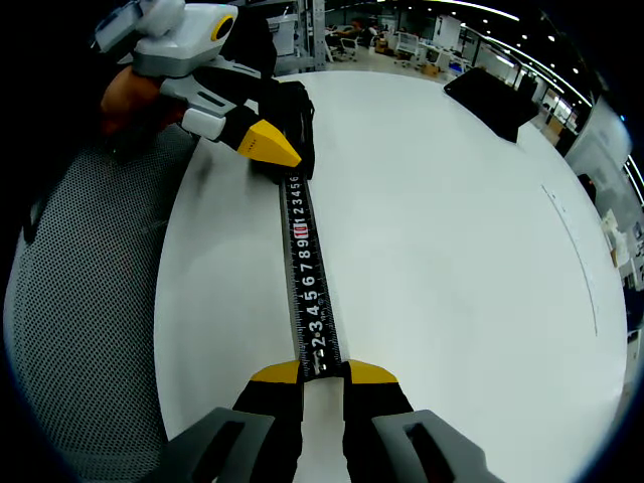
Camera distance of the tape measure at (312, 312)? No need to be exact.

12 centimeters.

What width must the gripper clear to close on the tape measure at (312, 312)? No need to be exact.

2 centimeters.

